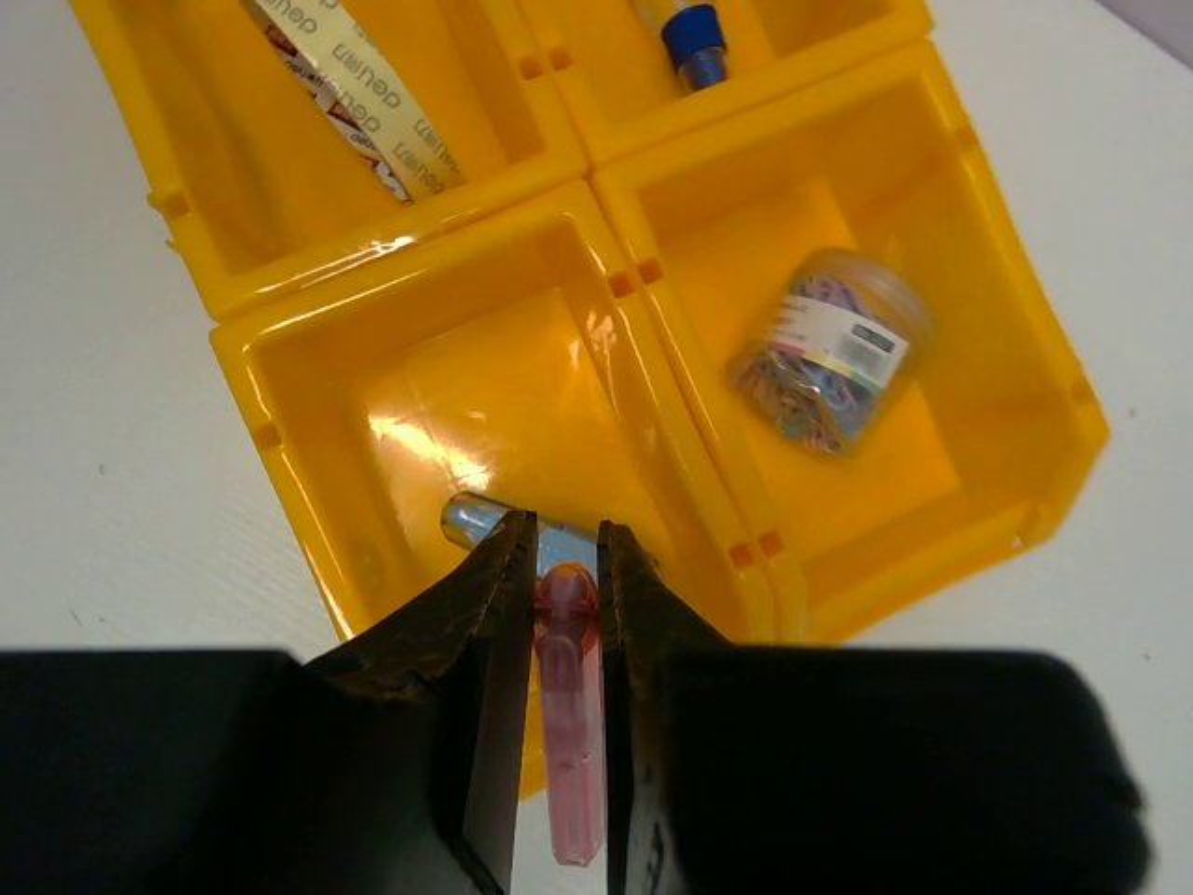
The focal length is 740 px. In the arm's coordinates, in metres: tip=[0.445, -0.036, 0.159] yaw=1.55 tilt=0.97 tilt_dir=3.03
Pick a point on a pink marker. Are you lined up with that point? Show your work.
Pink marker: at (565, 597)
Spot straight below the gripper: (536, 525)
Offset right in the picture: about -0.001 m
Offset up in the picture: about -0.011 m
Picture right, in the arm's axes = (cos(yaw), sin(yaw)) = (cos(1.55), sin(1.55)) = (0.021, 1.000)
Picture up, in the arm's axes = (-sin(yaw), cos(yaw)) = (-1.000, 0.021)
Move = offset right * picture right + offset up * picture up = -0.001 * (0.021, 1.000) + (-0.011) * (-1.000, 0.021) = (0.011, -0.001) m
Goal = tip + move = (0.445, -0.036) + (0.011, -0.001) = (0.456, -0.037) m
Length of the move = sqrt(0.011^2 + (-0.001)^2) = 0.011 m
Lined up (within 0.02 m)? 0.011 < 0.02, so yes
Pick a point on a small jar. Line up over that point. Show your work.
Small jar: at (850, 327)
Spot straight below the gripper: (536, 525)
Offset right in the picture: about 0.103 m
Offset up in the picture: about 0.068 m
Picture right, in the arm's axes = (cos(yaw), sin(yaw)) = (cos(1.55), sin(1.55)) = (0.021, 1.000)
Picture up, in the arm's axes = (-sin(yaw), cos(yaw)) = (-1.000, 0.021)
Move = offset right * picture right + offset up * picture up = 0.103 * (0.021, 1.000) + 0.068 * (-1.000, 0.021) = (-0.066, 0.104) m
Goal = tip + move = (0.445, -0.036) + (-0.066, 0.104) = (0.379, 0.068) m
Length of the move = sqrt((-0.066)^2 + 0.104^2) = 0.123 m
Lined up to begin with (within 0.02 m)? 0.123 >= 0.02, so no
